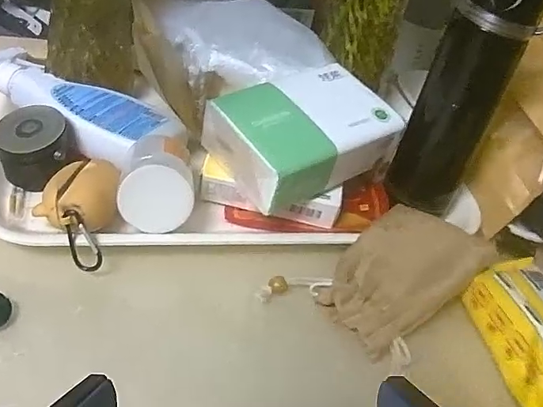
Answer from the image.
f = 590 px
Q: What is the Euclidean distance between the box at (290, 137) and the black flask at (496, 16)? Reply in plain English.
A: The vector from the box at (290, 137) to the black flask at (496, 16) has a length of 17.4 centimetres.
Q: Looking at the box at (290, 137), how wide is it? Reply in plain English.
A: The box at (290, 137) has a width of 9.3 centimetres.
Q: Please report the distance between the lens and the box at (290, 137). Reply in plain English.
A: The camera sees the box at (290, 137) at a depth of 40.6 centimetres.
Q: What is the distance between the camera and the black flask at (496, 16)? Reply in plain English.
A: From the lens, the black flask at (496, 16) is about 36.2 centimetres away.
